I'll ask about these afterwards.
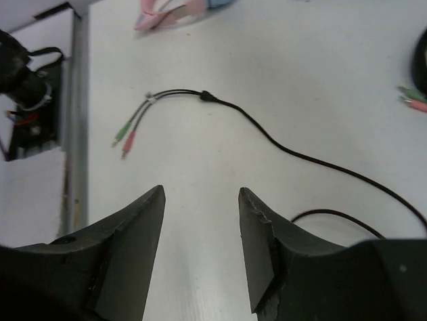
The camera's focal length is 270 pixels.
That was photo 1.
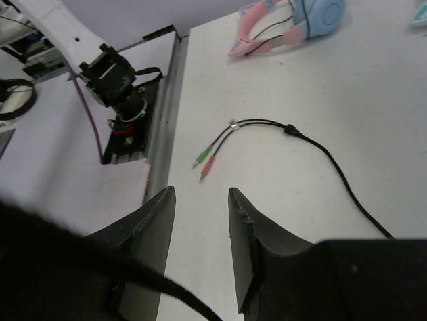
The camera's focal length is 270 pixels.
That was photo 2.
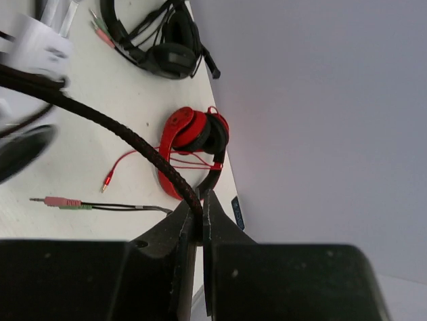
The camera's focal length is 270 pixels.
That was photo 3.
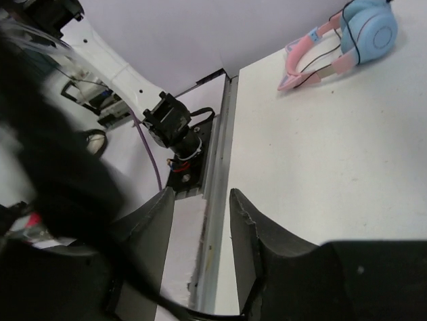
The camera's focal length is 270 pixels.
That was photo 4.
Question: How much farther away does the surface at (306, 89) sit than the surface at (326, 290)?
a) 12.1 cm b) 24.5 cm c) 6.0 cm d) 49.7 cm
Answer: d) 49.7 cm

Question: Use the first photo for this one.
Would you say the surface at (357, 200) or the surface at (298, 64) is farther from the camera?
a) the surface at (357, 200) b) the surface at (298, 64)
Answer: b) the surface at (298, 64)

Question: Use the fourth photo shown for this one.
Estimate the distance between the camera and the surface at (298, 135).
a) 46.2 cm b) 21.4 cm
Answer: a) 46.2 cm

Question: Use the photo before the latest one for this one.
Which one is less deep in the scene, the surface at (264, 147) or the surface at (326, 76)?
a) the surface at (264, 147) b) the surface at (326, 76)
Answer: b) the surface at (326, 76)

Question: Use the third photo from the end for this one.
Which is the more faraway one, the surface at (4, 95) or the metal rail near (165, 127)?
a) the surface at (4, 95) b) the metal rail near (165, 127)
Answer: a) the surface at (4, 95)

